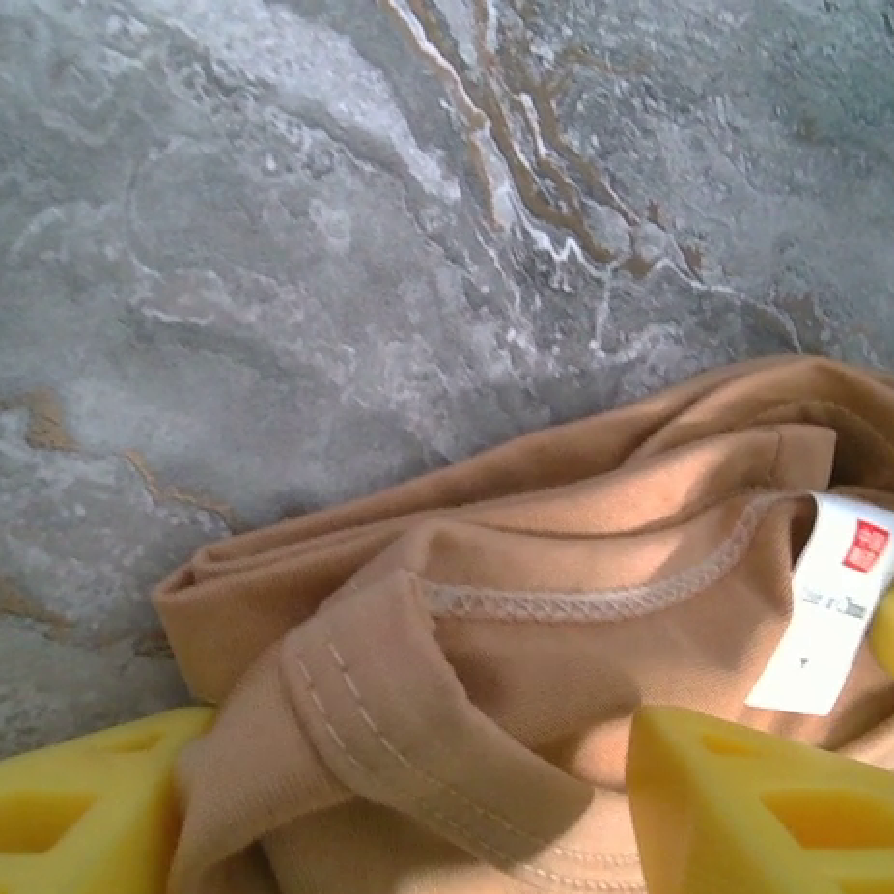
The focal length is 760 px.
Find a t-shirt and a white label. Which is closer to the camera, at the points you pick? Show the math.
T-shirt: pixel (564, 580), depth ≈ 9.5 cm
White label: pixel (831, 599), depth ≈ 11.6 cm
Depths: 9.5 < 11.6
Answer: t-shirt
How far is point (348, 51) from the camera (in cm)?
9.8
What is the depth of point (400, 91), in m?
0.103
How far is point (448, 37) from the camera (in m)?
0.107
